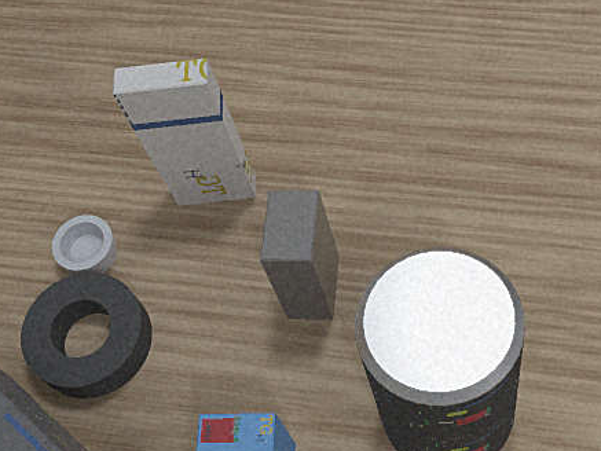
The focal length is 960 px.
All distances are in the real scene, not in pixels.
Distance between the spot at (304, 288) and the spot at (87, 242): 14.5 cm
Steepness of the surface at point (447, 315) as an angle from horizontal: 0 degrees
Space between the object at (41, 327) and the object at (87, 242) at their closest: 0.4 cm
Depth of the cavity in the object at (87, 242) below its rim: 1.1 cm
